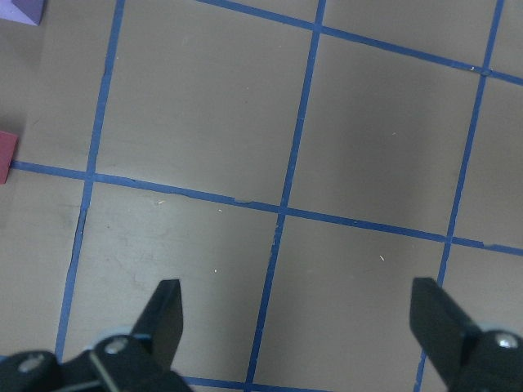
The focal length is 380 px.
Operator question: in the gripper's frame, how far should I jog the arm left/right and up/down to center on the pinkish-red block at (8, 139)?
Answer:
307 millimetres left, 44 millimetres up.
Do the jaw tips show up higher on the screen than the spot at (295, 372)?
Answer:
Yes.
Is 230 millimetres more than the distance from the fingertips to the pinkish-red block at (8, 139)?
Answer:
No.
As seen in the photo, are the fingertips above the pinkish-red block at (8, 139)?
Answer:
No.
